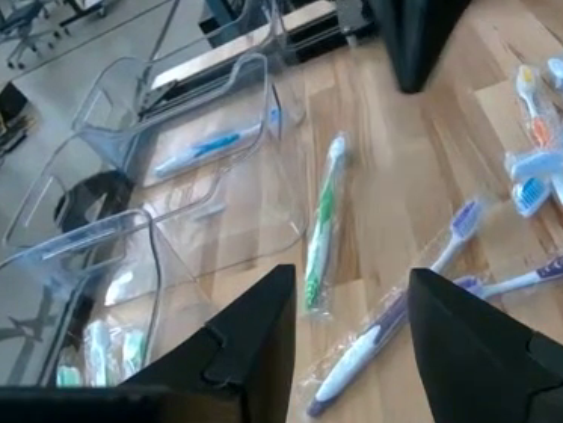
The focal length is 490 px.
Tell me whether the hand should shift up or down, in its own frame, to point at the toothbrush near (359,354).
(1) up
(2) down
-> 2
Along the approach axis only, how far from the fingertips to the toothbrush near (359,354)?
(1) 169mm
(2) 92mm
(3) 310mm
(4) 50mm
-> 1
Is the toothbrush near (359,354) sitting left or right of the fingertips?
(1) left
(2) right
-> 2
